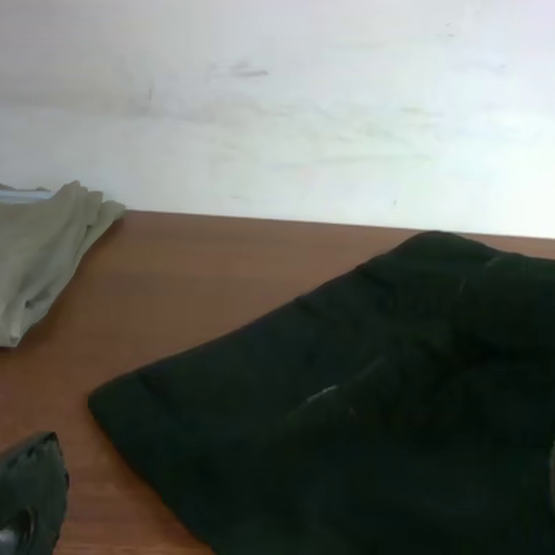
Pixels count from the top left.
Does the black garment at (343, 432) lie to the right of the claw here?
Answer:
Yep.
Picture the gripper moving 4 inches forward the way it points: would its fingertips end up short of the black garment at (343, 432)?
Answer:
Yep.
